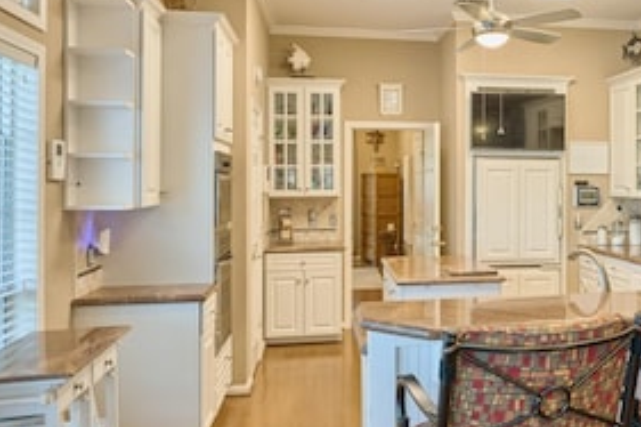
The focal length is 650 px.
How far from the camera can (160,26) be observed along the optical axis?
395cm

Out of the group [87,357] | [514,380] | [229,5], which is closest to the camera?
[514,380]

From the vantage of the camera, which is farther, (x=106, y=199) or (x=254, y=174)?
(x=254, y=174)

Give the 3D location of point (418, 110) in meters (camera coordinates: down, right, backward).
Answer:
(-1.06, 1.04, -6.50)

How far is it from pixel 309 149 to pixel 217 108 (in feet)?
7.46

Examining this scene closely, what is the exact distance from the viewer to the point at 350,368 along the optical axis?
528 centimetres

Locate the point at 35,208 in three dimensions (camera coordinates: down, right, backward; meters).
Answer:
(-0.03, -1.20, -3.16)

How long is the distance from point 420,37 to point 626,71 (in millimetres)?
2081

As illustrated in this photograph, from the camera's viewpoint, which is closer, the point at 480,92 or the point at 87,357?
the point at 87,357

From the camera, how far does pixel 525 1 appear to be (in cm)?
515

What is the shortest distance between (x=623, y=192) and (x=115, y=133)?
4.22 m

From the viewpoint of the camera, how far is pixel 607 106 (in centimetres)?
565

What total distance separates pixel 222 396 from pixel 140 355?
0.84 meters

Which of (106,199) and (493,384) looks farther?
(106,199)

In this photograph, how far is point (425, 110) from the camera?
6.50 metres

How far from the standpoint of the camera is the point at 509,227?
18.4 ft

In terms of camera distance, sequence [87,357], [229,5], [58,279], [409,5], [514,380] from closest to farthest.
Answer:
[514,380] < [87,357] < [58,279] < [229,5] < [409,5]

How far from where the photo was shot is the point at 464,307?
2261mm

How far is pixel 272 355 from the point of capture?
5888mm

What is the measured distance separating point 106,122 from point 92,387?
4.59ft

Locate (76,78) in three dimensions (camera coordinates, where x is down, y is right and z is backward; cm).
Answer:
(-70, -119, -357)

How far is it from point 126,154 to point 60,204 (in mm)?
383

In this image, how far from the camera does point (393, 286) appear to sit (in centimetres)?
398
